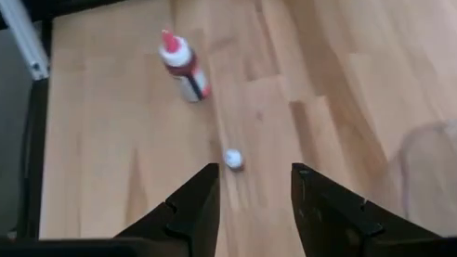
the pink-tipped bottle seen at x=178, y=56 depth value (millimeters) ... 293
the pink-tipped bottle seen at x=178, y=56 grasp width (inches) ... 1.2
